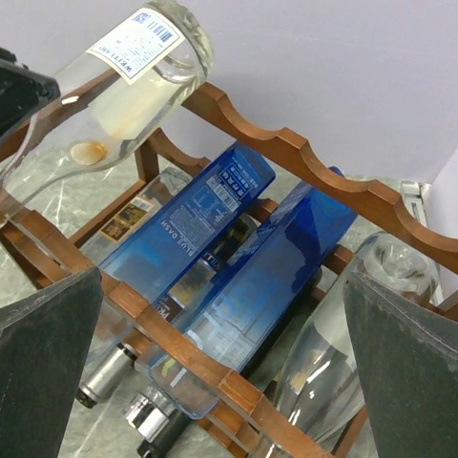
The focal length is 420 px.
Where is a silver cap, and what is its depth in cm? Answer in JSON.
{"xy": [146, 417], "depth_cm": 31.4}
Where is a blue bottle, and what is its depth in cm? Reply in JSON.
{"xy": [227, 324], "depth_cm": 35.0}
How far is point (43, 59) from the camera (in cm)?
56.8
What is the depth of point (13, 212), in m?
0.319
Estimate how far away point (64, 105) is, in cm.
33.2
